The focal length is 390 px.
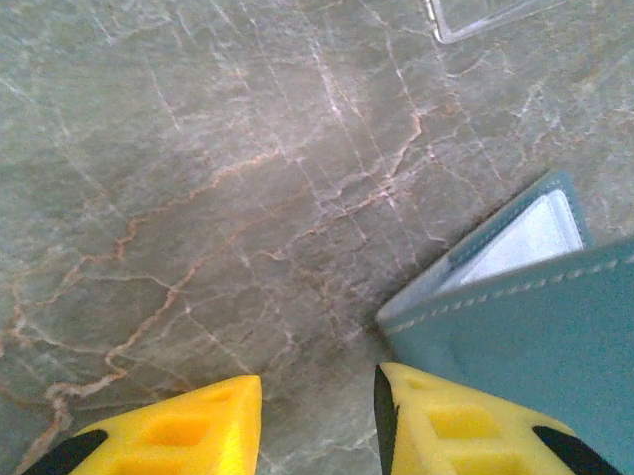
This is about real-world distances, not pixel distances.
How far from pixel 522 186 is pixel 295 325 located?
0.086 m

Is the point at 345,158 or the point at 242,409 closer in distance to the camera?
the point at 242,409

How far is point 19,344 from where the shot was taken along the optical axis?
0.240ft

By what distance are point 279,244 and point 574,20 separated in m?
0.124

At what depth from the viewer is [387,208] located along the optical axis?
10.5 centimetres

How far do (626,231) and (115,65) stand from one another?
0.180m

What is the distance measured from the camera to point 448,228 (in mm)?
114

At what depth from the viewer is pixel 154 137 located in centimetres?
8.0

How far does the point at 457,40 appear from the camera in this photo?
0.110m

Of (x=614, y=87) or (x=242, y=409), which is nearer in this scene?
(x=242, y=409)

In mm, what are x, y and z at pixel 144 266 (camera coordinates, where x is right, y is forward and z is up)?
(-36, 81, -6)

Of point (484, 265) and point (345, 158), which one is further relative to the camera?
point (484, 265)

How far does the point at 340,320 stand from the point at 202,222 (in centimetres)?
4.3

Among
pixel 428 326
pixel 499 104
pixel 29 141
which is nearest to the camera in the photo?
pixel 29 141

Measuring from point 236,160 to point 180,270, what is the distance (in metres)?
0.027

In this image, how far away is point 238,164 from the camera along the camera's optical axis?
0.087 m

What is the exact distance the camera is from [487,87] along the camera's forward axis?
4.57 inches

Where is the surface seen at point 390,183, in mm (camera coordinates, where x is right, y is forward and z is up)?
(20, 105, 14)

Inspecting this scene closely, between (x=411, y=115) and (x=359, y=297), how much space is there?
5.1cm

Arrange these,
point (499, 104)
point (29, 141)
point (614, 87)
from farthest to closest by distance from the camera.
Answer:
1. point (614, 87)
2. point (499, 104)
3. point (29, 141)

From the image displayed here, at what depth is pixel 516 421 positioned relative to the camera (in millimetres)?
64

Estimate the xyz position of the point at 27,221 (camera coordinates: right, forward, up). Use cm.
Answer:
(-5.4, 7.2, 0.3)

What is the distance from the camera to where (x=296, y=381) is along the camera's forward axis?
9.8 cm
